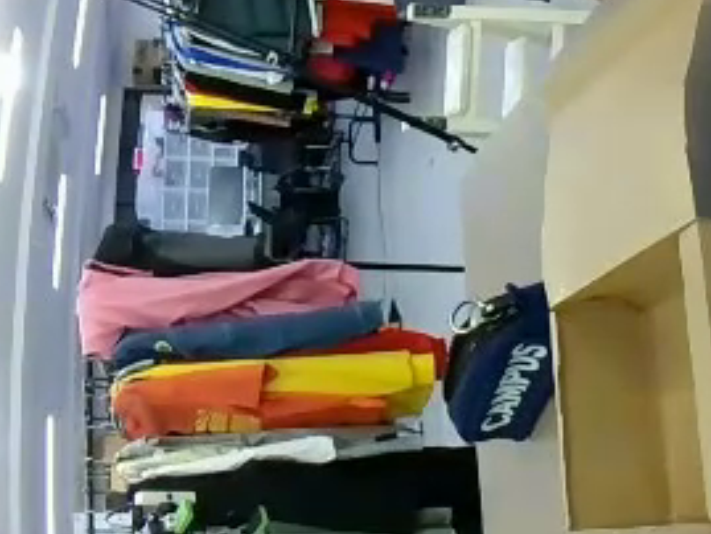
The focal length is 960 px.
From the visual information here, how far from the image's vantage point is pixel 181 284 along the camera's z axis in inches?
90.92

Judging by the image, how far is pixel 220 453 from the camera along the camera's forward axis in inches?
85.54

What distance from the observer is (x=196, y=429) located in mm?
2203

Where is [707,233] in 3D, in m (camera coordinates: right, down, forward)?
(0.202, -0.021, 0.528)

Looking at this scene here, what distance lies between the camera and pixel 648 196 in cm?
59.8

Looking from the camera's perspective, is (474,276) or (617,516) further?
(474,276)

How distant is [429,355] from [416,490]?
0.33 metres

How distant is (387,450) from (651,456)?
1591 millimetres

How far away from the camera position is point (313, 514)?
2.16 meters

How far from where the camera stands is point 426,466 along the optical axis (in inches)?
90.03

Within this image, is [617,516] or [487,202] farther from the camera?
[487,202]

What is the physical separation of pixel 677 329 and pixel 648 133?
185mm

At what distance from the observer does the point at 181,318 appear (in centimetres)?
228.3

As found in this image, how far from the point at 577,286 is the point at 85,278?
1.80 metres

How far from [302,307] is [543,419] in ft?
4.58

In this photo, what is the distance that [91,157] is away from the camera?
6.73 meters

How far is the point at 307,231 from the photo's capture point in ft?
21.87

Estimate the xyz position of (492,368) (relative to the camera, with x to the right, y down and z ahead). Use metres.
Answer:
(0.137, 0.102, 0.946)

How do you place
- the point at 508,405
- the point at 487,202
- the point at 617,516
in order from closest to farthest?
the point at 617,516 < the point at 508,405 < the point at 487,202

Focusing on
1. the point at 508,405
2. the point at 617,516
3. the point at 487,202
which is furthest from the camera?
the point at 487,202

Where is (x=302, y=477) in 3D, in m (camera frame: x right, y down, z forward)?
(-0.130, 0.485, 2.192)

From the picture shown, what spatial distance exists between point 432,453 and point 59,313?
4.93m
